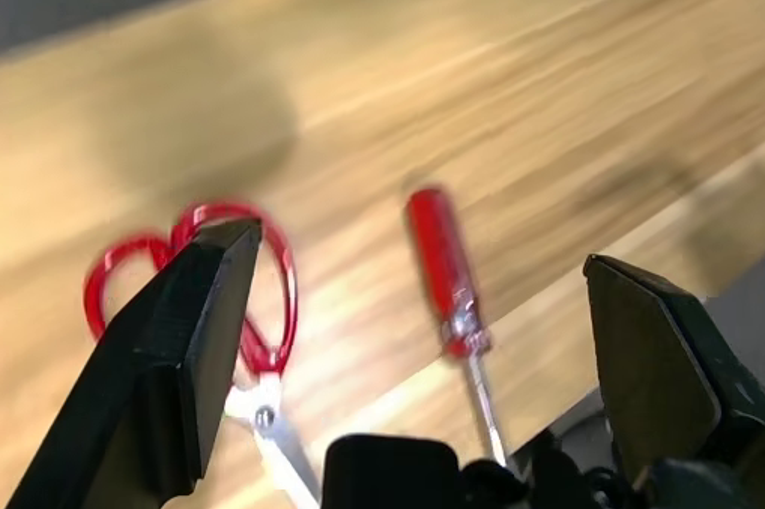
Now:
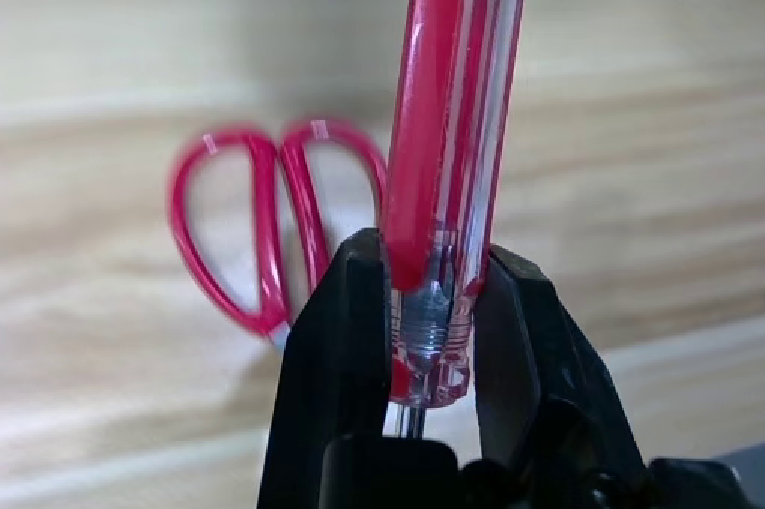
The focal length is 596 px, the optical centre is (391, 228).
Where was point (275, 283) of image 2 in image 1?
hidden
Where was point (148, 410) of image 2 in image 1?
out of view
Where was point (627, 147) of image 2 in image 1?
[470, 136]
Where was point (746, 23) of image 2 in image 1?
[530, 2]
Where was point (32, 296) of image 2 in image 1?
out of view
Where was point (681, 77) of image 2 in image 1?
[494, 63]
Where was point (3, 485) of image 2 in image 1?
out of view
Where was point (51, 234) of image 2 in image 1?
out of view
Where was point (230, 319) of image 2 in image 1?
hidden
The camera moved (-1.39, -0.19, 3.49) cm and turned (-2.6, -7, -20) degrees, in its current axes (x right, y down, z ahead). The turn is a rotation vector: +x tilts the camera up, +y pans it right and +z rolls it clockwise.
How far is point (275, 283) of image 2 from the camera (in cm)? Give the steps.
In image 1: hidden, so can't triangulate
Estimated depth ≈ 24.7 cm
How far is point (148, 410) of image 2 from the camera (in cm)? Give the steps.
In image 1: out of view, so can't triangulate
Estimated depth ≈ 23.1 cm
